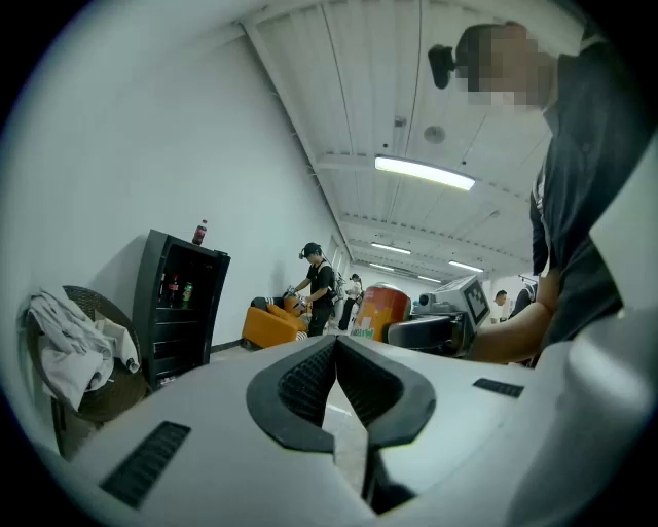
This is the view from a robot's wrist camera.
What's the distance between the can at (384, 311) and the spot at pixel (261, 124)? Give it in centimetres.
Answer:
around 190.5 centimetres
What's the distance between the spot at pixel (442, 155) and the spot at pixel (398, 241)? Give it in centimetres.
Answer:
around 270.7 centimetres
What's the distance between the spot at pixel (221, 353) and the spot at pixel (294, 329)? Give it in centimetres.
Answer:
around 88.3 centimetres
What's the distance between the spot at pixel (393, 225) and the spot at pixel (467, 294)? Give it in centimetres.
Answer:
around 352.7 centimetres
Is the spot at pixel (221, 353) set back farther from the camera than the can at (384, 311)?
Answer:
yep
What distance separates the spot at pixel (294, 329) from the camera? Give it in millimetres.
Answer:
around 1583 millimetres
